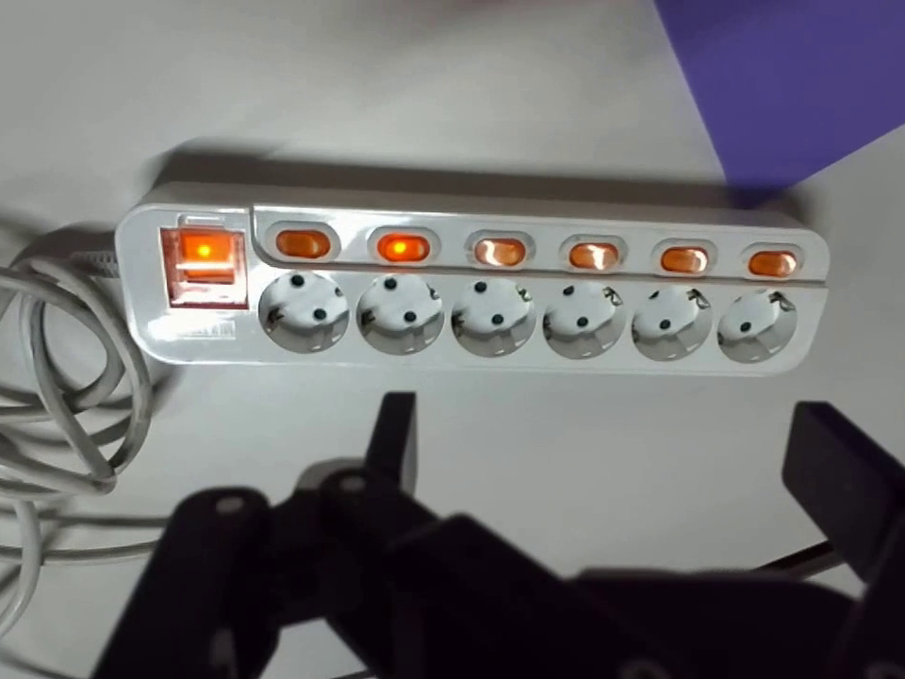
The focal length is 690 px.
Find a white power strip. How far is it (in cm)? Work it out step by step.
Position in the image: (277, 274)
Edges: (120, 271), (825, 288)
Apparent size = √((825 - 120)² + (288 - 271)²) = 705 px
True size ≈ 31.2 cm
Distance = focal length × true size / apparent size = 690 × 31.2 / 705 = 30.5 cm
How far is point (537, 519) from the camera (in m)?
0.42
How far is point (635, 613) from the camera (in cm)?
8.7
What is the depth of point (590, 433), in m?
0.40
